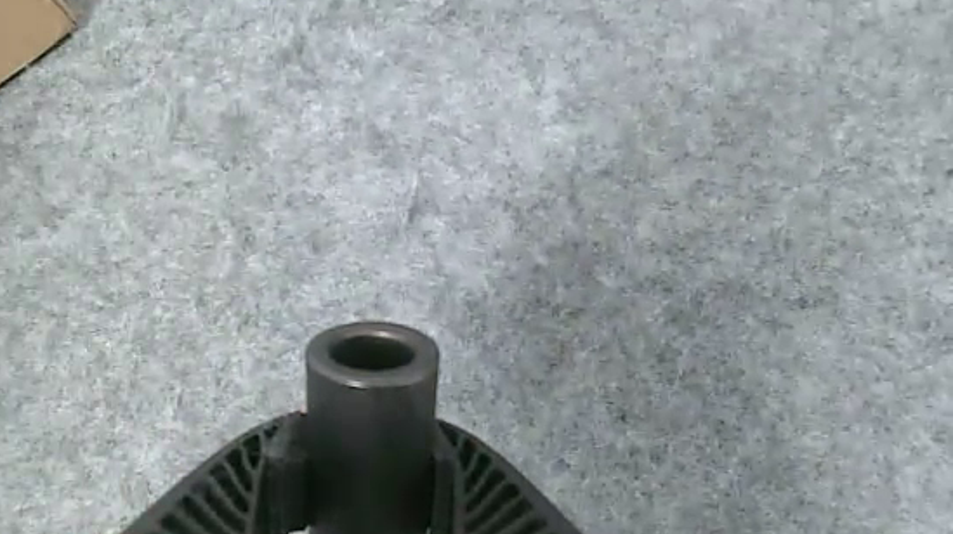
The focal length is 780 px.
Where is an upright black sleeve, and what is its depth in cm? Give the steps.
Position in the image: (372, 448)
Endpoints: (302, 448), (432, 458)
Size in the image = sqrt((432 - 302)**2 + (458 - 448)**2) = 130 px
Actual size ~ 2.0 cm
Depth = focal length * actual size / size in the image = 780 * 2.0 / 130 = 12.0 cm
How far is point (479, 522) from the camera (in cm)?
10.7
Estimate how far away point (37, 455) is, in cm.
22.9
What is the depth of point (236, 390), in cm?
22.6
